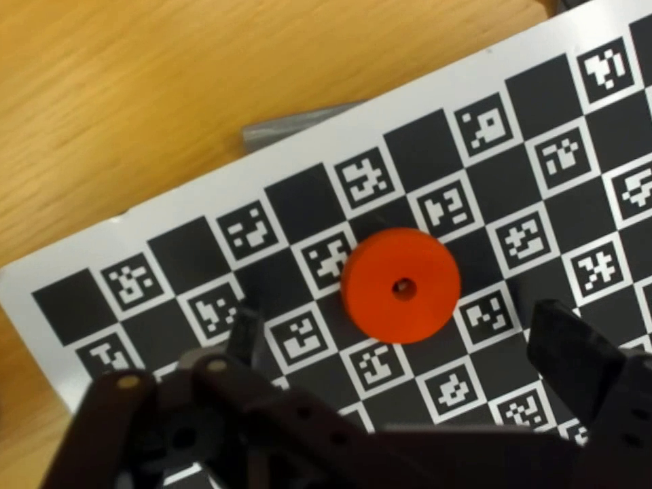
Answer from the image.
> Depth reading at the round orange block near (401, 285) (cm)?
16.2
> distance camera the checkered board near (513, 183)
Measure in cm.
16.1
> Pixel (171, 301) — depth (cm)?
15.7
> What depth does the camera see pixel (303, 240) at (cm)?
15.7
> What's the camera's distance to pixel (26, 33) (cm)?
15.9
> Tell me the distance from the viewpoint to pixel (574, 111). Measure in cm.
15.7
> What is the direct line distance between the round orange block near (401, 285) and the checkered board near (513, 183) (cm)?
4.8
